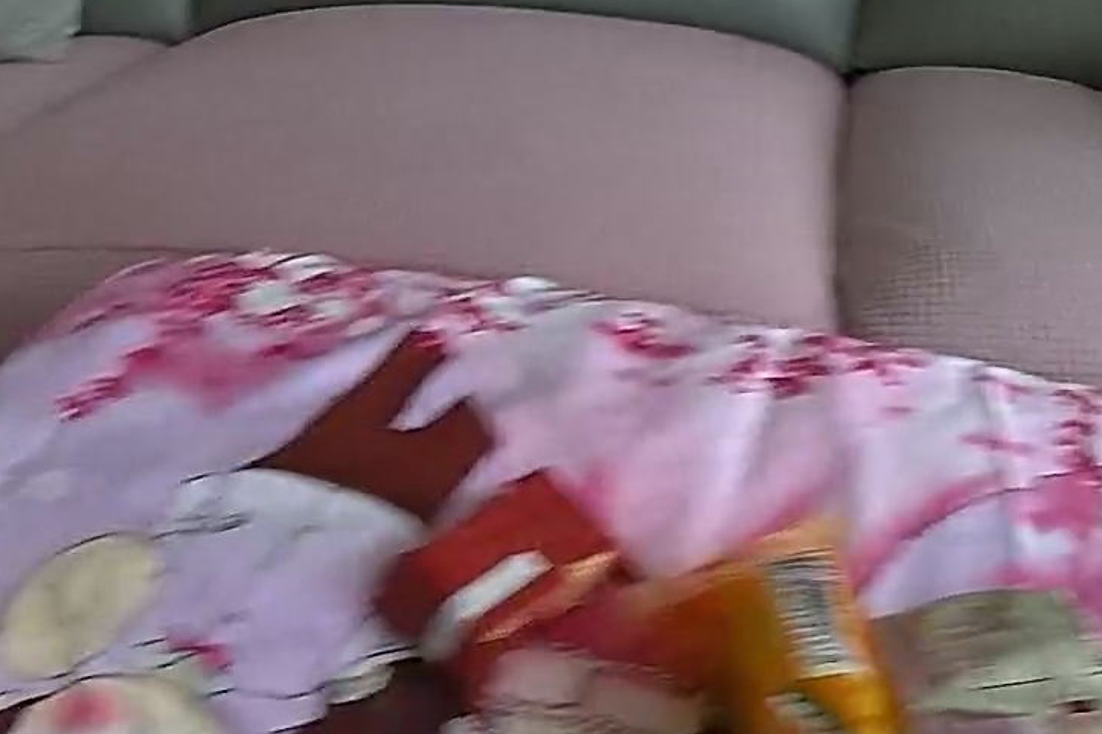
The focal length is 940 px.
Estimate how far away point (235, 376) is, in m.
0.390
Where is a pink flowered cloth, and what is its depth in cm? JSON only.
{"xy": [156, 521], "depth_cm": 31.6}
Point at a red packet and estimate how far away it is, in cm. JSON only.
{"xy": [528, 555], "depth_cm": 29.4}
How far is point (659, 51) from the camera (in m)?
0.784
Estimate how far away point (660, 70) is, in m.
0.740
